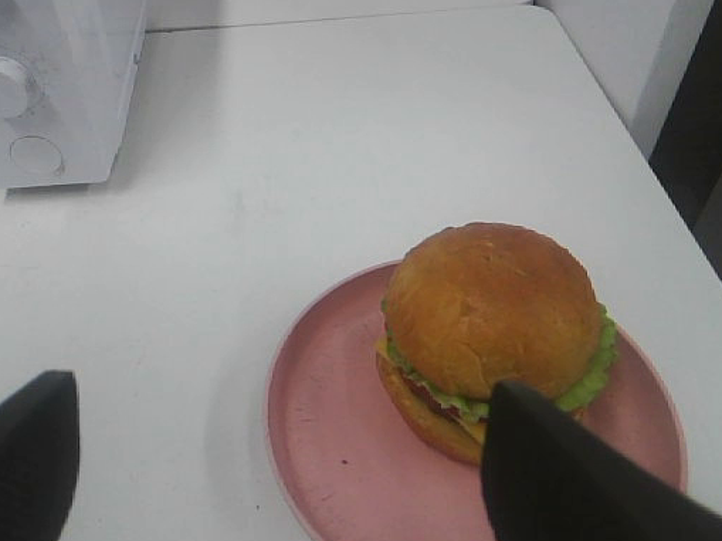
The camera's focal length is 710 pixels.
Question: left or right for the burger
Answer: right

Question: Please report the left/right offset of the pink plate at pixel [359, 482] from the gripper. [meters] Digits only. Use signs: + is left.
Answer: -0.040

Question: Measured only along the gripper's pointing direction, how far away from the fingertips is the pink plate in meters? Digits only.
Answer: 0.196

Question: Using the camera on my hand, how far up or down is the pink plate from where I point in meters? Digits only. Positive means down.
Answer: 0.174

